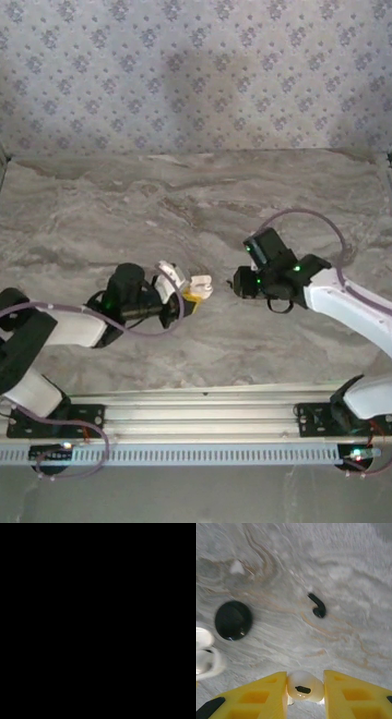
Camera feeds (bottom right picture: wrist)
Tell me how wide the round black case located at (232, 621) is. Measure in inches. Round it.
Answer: approximately 2 in
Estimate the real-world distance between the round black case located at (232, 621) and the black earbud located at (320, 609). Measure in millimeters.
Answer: approximately 104 mm
